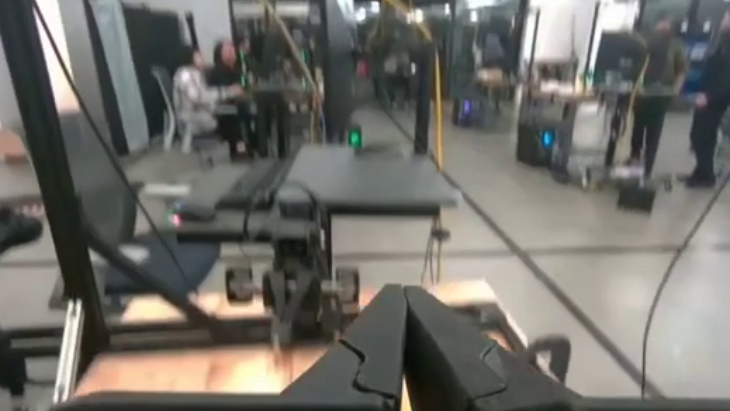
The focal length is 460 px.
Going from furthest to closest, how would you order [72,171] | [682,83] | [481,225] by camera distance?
[682,83], [481,225], [72,171]

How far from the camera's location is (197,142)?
4005 millimetres

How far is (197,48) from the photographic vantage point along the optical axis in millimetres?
4508

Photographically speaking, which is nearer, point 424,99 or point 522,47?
point 424,99

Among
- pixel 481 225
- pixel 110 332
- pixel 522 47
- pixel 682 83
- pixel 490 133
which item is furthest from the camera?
pixel 490 133

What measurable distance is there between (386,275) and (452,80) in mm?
3249

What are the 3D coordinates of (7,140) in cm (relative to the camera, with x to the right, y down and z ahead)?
(-327.7, -59.9, 418.5)

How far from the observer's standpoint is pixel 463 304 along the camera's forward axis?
89.9 cm

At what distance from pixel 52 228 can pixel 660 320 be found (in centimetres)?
265.7

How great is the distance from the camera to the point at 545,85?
4.49 m

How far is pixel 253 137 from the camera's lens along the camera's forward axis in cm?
389.2

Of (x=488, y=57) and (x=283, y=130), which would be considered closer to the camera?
(x=283, y=130)

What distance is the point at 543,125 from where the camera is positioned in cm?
453.9

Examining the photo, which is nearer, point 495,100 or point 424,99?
point 424,99

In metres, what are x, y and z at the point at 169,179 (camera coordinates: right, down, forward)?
(-1.624, -0.214, 3.798)

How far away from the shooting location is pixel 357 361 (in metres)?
0.07

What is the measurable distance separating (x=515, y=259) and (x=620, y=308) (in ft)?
2.31

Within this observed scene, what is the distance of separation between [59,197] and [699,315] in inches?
112.87

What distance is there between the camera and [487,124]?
535.4 cm

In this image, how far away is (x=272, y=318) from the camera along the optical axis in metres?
0.83

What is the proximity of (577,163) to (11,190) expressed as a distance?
4.73 meters

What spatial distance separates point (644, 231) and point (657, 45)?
158.4cm

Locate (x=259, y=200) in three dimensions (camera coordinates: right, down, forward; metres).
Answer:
(-0.288, -0.013, 1.248)
